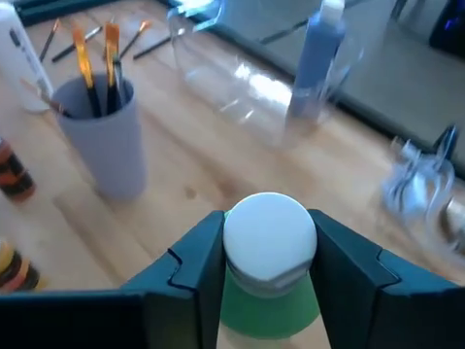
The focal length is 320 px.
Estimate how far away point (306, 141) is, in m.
0.453
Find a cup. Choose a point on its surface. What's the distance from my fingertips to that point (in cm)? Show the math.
Where the fingertips would meet: pixel (271, 225), depth: about 10.9 cm
Cup: pixel (104, 137), depth: about 28.8 cm
Ahead = object depth - fingertip depth = 28.8 - 10.9 = 17.9 cm
Right of the fingertips: about -13.6 cm
Down from the fingertips: about -5.0 cm
Straight-line distance = sqrt(ahead^2 + right^2 + down^2) = sqrt(17.9^2 + (-13.6)^2 + (-5.0)^2) = 23.0 cm
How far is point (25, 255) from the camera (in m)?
0.323
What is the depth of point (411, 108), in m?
1.874
